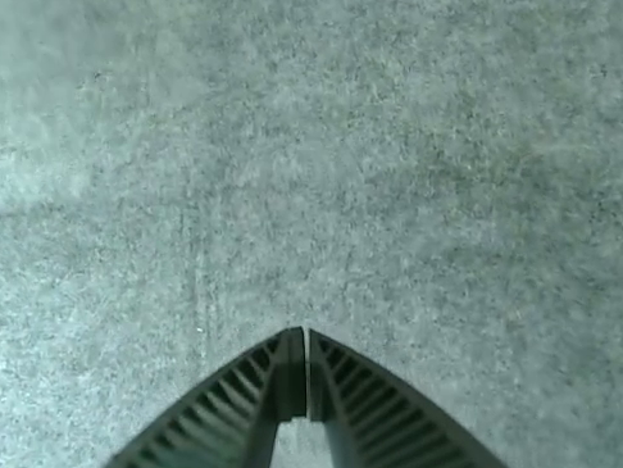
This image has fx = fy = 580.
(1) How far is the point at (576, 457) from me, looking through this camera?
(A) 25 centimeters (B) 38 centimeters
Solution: (A) 25 centimeters
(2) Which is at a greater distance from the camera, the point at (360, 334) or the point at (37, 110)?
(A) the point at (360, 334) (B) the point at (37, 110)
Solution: (B) the point at (37, 110)
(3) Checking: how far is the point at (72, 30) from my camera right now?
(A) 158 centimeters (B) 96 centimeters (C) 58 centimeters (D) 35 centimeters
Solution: (D) 35 centimeters
